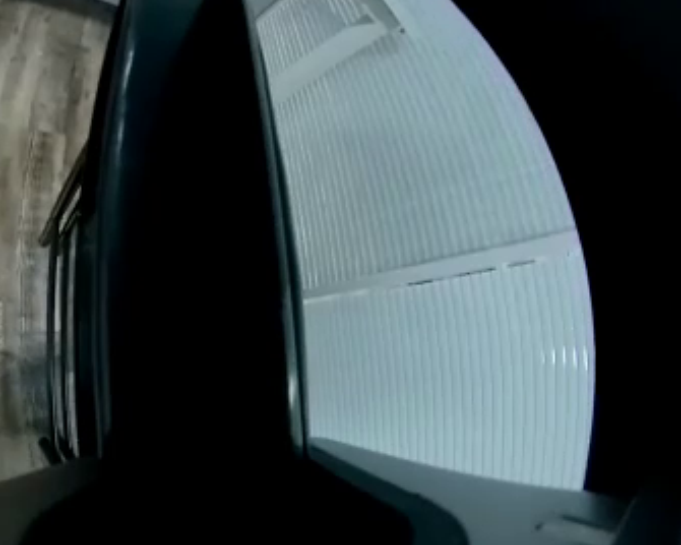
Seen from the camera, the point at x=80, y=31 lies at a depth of 0.605 metres.
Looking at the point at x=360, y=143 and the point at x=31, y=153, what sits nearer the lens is the point at x=31, y=153.
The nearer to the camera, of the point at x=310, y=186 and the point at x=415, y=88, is the point at x=415, y=88.
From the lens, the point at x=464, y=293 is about 0.683 metres away.
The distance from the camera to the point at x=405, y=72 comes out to 0.765 metres.
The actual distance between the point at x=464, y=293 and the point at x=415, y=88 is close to 0.510 metres.
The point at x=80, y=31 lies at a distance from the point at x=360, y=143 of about 0.970 metres.
